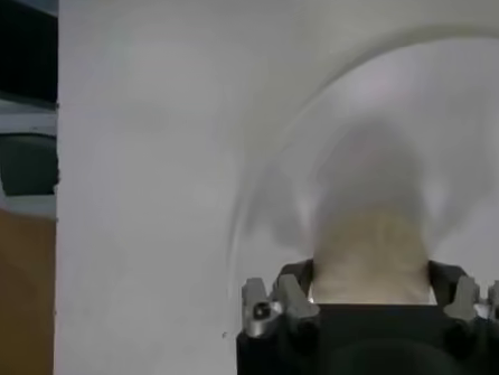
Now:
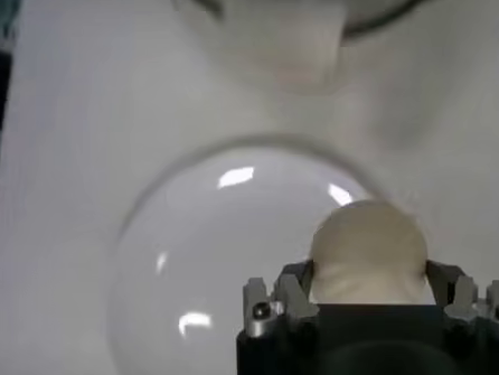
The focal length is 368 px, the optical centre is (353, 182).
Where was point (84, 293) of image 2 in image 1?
[199, 307]
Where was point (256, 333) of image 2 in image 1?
on the gripper
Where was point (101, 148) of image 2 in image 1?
[198, 87]
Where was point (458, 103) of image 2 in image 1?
out of view
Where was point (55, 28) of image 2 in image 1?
out of view
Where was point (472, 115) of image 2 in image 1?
out of view
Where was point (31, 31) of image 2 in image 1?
out of view
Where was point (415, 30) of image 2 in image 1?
out of view
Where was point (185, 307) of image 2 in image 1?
hidden
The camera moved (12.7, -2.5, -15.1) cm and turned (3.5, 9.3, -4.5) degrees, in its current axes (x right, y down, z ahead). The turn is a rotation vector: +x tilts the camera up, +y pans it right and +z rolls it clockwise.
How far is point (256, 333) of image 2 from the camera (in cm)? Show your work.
Match in image 1: it moves with the camera, so can't triangulate
Estimated depth ≈ 13.8 cm
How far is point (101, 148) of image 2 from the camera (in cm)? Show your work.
Match in image 1: (198, 87)
Lens distortion: small
Corrected for the turn = (198, 87) rotated by (-3.5, -9.3, 4.5) degrees = (133, 89)
Disparity in y = 89 - 148 = -59 px
Pixels from centre = 89 - 182 = -93 px
Depth = (focal length · move down - pixels from centre · move ahead) / disparity = (368 · (-2.5) - (-93) · (-15.1)) / (-59) = (-920 - 1404.3) / (-59) = -2324.3 / (-59) = 39.4 cm
